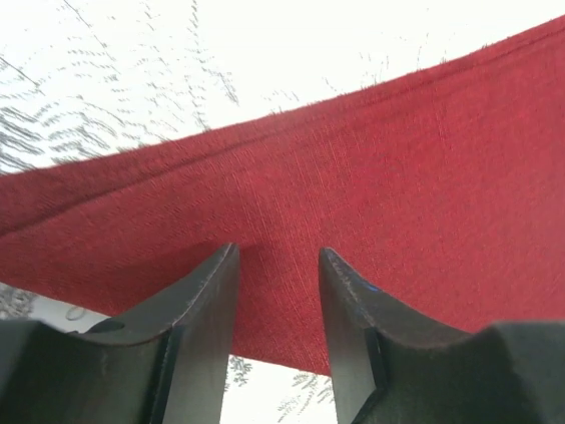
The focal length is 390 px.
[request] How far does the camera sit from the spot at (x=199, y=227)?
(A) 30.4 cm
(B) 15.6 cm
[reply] (B) 15.6 cm
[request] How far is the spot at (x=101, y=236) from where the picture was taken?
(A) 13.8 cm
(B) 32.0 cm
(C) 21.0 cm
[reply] (A) 13.8 cm
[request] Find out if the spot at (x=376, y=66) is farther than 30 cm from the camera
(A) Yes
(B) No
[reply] (B) No
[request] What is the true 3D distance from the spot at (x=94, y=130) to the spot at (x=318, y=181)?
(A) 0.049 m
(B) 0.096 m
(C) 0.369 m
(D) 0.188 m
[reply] (B) 0.096 m
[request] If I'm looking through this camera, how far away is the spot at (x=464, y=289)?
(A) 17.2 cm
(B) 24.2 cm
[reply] (B) 24.2 cm
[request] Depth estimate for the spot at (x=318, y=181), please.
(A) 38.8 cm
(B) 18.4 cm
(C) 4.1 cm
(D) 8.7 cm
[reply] (B) 18.4 cm
